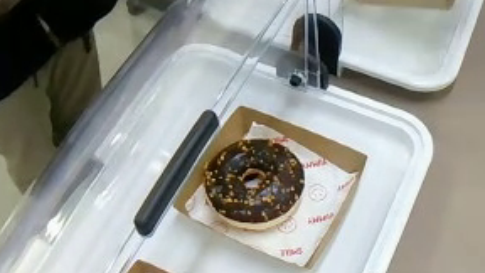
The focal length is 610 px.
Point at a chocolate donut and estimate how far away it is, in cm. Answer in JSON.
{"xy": [255, 181], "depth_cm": 56.5}
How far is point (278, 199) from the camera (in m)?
0.557
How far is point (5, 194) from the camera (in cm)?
154.8
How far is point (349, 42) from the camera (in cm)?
69.1
